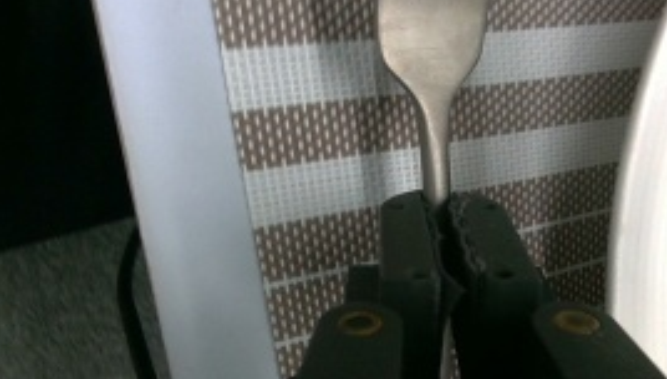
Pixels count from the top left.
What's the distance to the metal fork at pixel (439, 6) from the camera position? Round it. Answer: 0.08 m
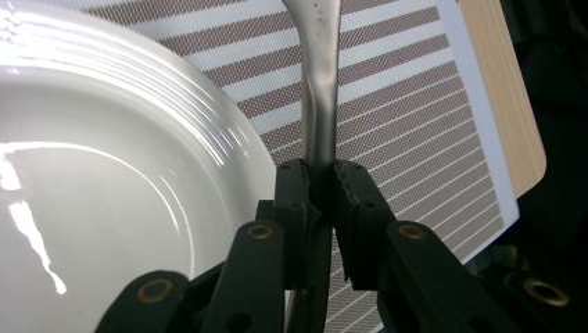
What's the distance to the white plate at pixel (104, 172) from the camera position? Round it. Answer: 0.14 m
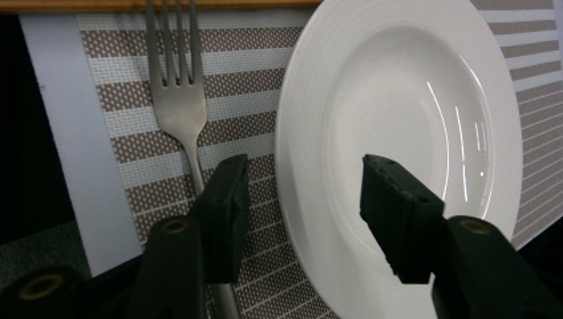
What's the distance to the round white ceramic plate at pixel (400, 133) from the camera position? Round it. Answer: 0.19 m
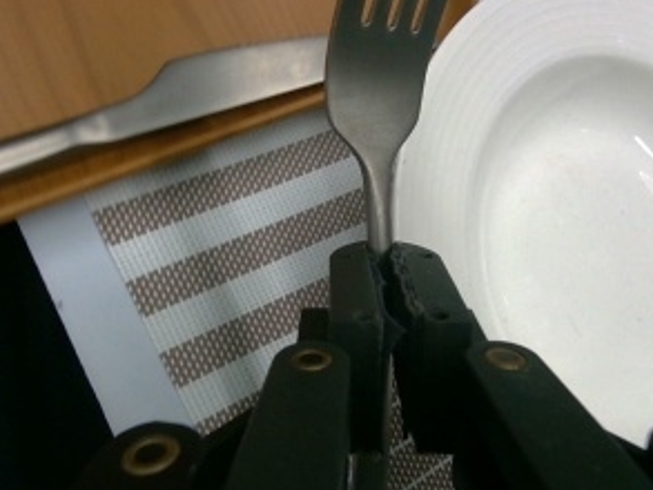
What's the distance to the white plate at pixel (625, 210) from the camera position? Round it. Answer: 0.19 m
